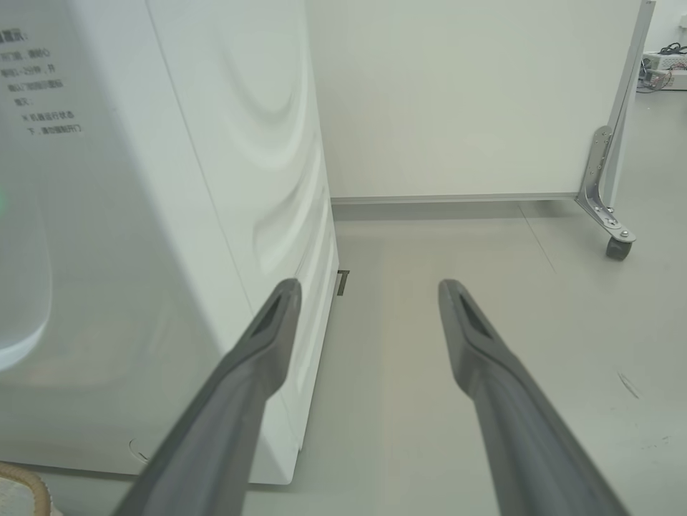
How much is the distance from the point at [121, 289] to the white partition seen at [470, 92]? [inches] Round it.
Just about 29 in.
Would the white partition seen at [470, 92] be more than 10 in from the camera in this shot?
Yes
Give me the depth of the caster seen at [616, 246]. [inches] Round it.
Maybe 28 in.
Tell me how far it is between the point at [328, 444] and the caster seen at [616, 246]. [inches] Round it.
27 in
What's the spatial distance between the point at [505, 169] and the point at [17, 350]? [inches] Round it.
Approximately 34 in.
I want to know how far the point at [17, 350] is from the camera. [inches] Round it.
11 in.
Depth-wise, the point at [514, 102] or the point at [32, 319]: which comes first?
The point at [32, 319], by the look of it.
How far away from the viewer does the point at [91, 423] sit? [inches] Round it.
That's 13 in.
